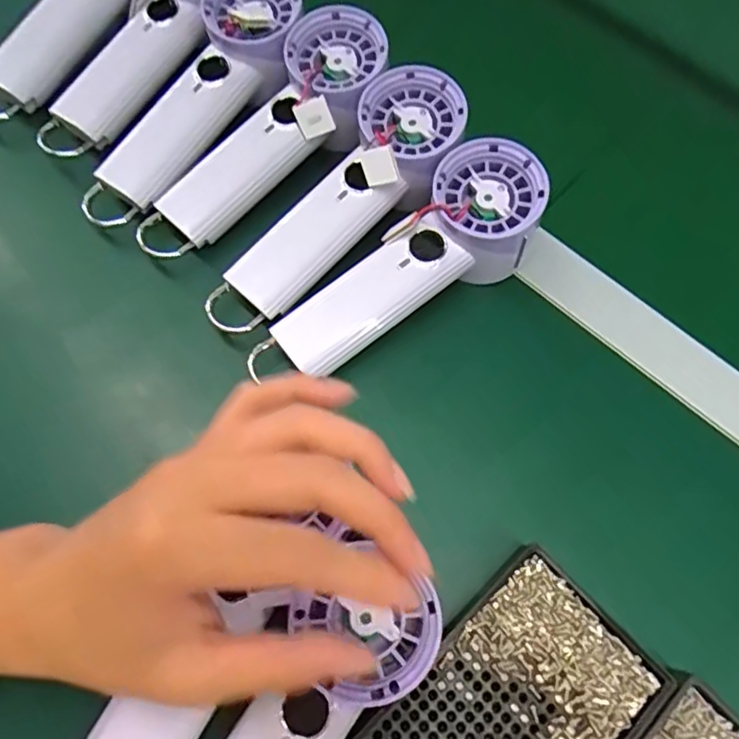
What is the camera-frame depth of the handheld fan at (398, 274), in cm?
35.4
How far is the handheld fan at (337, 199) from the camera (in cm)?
35.5
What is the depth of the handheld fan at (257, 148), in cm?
37.9
